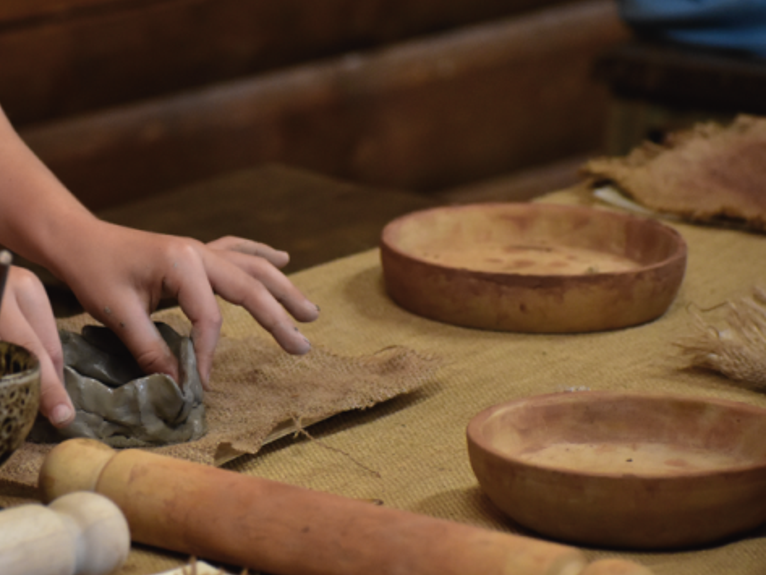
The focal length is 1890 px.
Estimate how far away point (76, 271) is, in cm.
108.4
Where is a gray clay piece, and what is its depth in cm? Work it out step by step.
Pixel: (127, 392)
Edges: (65, 383), (204, 405)
Size in the image = √((204 - 65)² + (405 - 383)²) = 141 px
Real size ≈ 7.5 cm
Depth = focal length × real size / size in the image = 1890 × 7.5 / 141 = 100.5 cm
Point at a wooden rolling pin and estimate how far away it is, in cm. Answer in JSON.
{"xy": [366, 546], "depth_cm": 84.0}
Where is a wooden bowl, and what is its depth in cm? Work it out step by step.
Pixel: (531, 266)
Edges: (383, 263), (684, 272)
Size in the image = √((684 - 383)² + (272 - 263)²) = 301 px
Real size ≈ 19.9 cm
Depth = focal length × real size / size in the image = 1890 × 19.9 / 301 = 125.0 cm
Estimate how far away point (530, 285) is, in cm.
117.3
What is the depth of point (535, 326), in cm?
118.7
